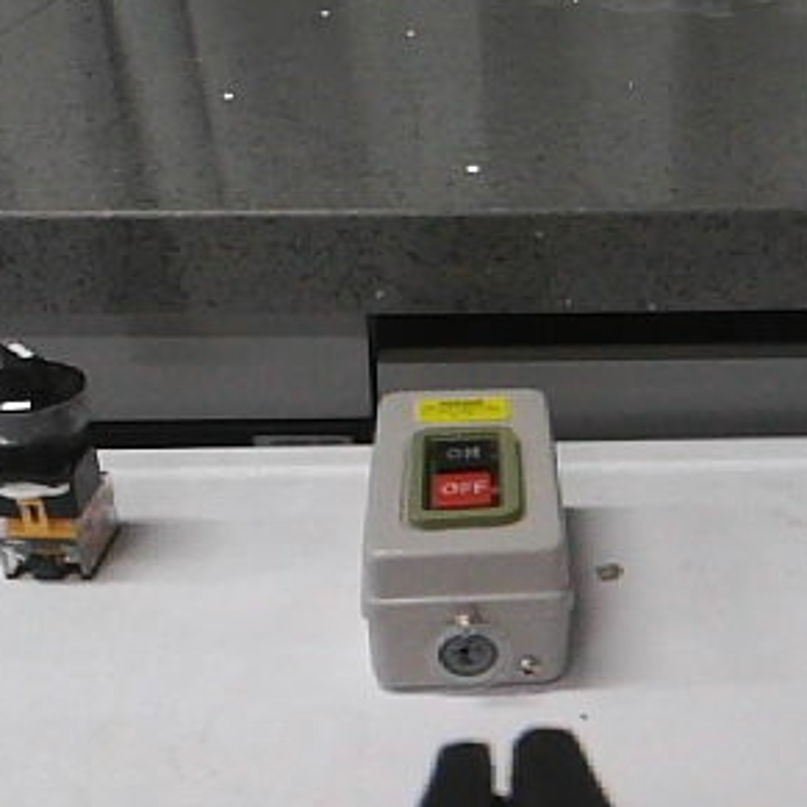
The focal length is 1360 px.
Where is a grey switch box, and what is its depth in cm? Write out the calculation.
Position in the image: (467, 597)
Edge pixels: (365, 542), (565, 536)
Apparent size = √((565 − 365)² + (542 − 536)²) = 200 px
True size ≈ 5.5 cm
Distance = focal length × true size / apparent size = 1360 × 5.5 / 200 = 37.4 cm
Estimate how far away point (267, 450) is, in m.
0.52
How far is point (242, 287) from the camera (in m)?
0.49
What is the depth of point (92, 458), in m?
0.45
